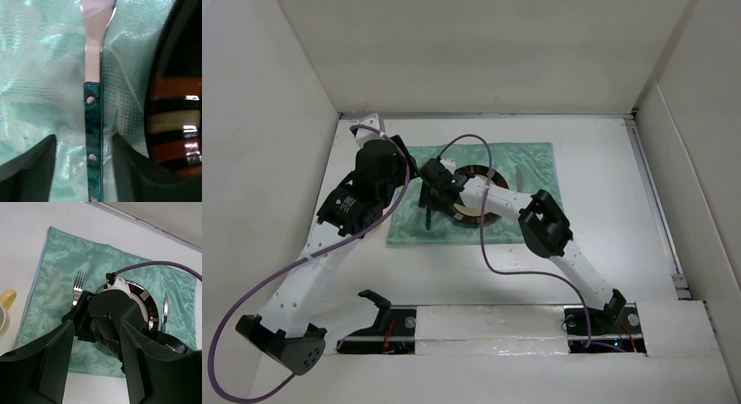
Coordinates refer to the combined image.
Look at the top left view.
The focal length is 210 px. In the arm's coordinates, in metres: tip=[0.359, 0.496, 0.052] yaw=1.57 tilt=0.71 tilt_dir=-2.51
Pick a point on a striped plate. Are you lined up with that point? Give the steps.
Striped plate: at (173, 120)
Spot straight below the gripper: (85, 137)
Error right in the image ≈ 0.059 m
Error up in the image ≈ 0.024 m
Image right, in the arm's axes = (cos(yaw), sin(yaw)) = (cos(1.57), sin(1.57)) = (0.001, 1.000)
Image up, in the arm's axes = (-sin(yaw), cos(yaw)) = (-1.000, 0.001)
Move = error right × image right + error up × image up = 0.059 × (0.001, 1.000) + 0.024 × (-1.000, 0.001) = (-0.024, 0.059) m
Goal = tip + move = (0.359, 0.496) + (-0.024, 0.059) = (0.335, 0.555) m
Length of the move = √((-0.024)² + 0.059²) = 0.064 m
Lined up (within 0.02 m)? 0.064 ≥ 0.02, so no
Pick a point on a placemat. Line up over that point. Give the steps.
Placemat: at (22, 79)
Spot straight below the gripper: (85, 137)
Error right in the image ≈ -0.058 m
Error up in the image ≈ 0.038 m
Image right, in the arm's axes = (cos(yaw), sin(yaw)) = (cos(1.57), sin(1.57)) = (0.001, 1.000)
Image up, in the arm's axes = (-sin(yaw), cos(yaw)) = (-1.000, 0.001)
Move = error right × image right + error up × image up = -0.058 × (0.001, 1.000) + 0.038 × (-1.000, 0.001) = (-0.038, -0.058) m
Goal = tip + move = (0.359, 0.496) + (-0.038, -0.058) = (0.321, 0.438) m
Length of the move = √((-0.038)² + (-0.058)²) = 0.069 m
Lined up before the move (within 0.02 m)? 0.069 ≥ 0.02, so no
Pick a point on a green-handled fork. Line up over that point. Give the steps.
Green-handled fork: at (93, 111)
Spot straight below the gripper: (85, 137)
Error right in the image ≈ 0.008 m
Error up in the image ≈ 0.022 m
Image right, in the arm's axes = (cos(yaw), sin(yaw)) = (cos(1.57), sin(1.57)) = (0.001, 1.000)
Image up, in the arm's axes = (-sin(yaw), cos(yaw)) = (-1.000, 0.001)
Move = error right × image right + error up × image up = 0.008 × (0.001, 1.000) + 0.022 × (-1.000, 0.001) = (-0.022, 0.008) m
Goal = tip + move = (0.359, 0.496) + (-0.022, 0.008) = (0.337, 0.504) m
Length of the move = √((-0.022)² + 0.008²) = 0.023 m
Lined up before the move (within 0.02 m)? 0.023 ≥ 0.02, so no
